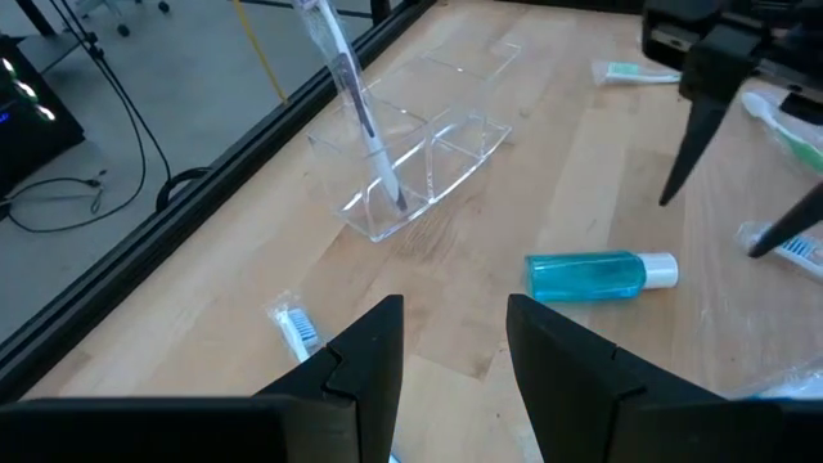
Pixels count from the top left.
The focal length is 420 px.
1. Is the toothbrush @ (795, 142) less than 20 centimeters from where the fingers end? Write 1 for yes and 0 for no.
0
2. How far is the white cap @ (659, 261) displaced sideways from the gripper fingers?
From here, 14.2 centimeters to the right.
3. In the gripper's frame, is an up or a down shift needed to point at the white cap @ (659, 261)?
It's down in the gripper's frame.
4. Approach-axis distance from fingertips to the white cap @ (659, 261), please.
Approx. 14.2 centimeters.
